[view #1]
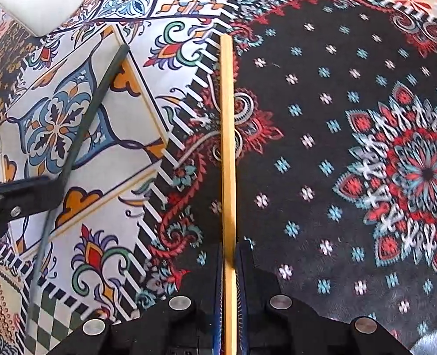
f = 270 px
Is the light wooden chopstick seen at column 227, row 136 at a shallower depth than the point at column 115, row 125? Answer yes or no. Yes
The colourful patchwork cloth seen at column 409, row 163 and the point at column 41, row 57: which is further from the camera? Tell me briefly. The point at column 41, row 57 is deeper.
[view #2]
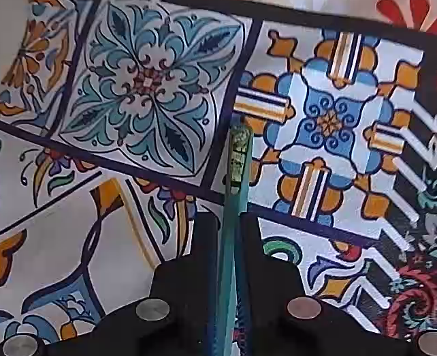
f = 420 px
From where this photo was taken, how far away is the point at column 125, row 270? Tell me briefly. Around 150 mm.
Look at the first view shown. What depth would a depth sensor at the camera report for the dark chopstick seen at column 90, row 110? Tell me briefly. 171 mm or so.
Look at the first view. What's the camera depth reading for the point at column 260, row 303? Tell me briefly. About 74 mm.
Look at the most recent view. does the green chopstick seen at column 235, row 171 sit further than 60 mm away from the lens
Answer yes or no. Yes
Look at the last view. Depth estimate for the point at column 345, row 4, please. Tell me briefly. 136 mm.
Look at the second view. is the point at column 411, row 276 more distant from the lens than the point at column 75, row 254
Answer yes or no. No
